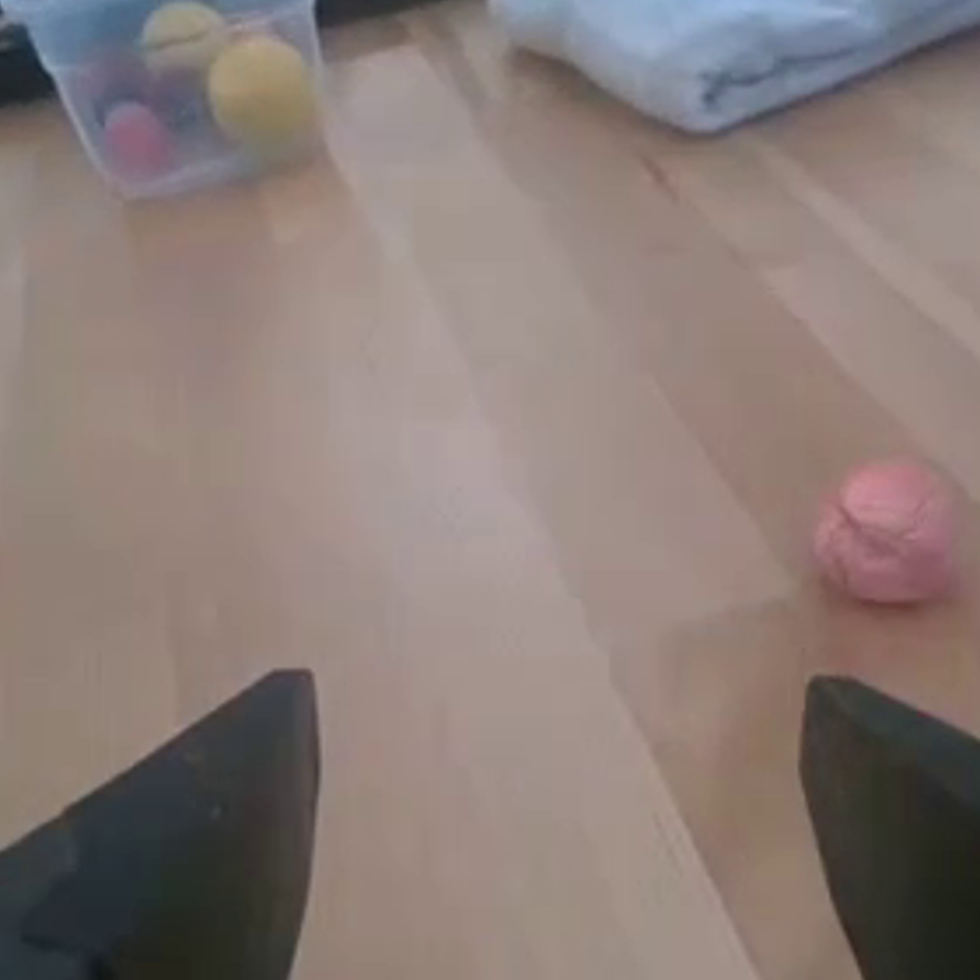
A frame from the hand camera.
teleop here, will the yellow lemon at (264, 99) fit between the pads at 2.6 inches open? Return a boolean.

true

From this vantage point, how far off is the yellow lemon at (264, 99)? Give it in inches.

17.6 inches

